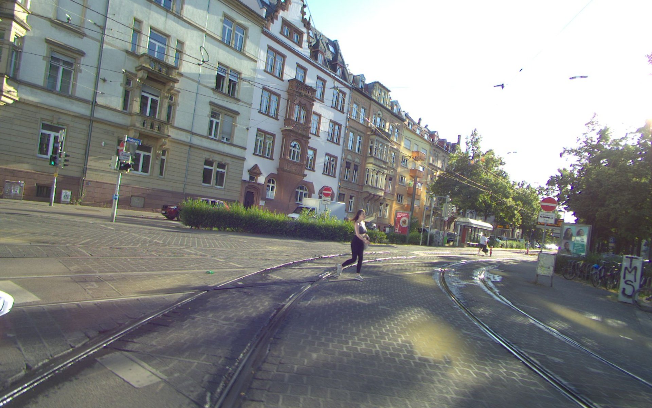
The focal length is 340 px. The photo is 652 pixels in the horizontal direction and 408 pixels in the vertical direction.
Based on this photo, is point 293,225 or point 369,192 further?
point 369,192

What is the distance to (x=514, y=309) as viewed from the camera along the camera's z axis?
798cm

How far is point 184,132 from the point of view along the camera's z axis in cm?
2596

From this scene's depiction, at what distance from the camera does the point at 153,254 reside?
841 cm

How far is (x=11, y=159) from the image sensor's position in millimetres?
18868

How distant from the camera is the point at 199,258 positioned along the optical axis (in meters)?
8.73

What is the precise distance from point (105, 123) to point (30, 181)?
528cm

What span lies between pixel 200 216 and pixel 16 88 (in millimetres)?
12787

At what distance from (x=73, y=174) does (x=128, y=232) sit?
13072 mm

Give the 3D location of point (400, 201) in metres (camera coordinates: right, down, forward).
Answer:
(11.82, -1.82, 54.15)

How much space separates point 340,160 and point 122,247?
3385 centimetres

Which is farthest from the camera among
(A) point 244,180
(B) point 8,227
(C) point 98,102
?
(A) point 244,180

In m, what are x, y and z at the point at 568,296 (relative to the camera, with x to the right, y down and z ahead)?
(8.38, 2.80, 11.64)

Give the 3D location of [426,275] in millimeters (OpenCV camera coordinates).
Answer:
(3519, 2120, 11878)

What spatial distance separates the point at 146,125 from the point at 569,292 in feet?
87.1

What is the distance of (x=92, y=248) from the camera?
8127 millimetres

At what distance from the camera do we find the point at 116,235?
10805 mm

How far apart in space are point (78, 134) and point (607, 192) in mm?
39250

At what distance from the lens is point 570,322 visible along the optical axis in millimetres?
7371

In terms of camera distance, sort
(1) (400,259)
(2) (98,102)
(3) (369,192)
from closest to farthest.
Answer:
1. (1) (400,259)
2. (2) (98,102)
3. (3) (369,192)

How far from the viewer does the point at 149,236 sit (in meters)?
11.7

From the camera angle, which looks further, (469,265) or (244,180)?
(244,180)
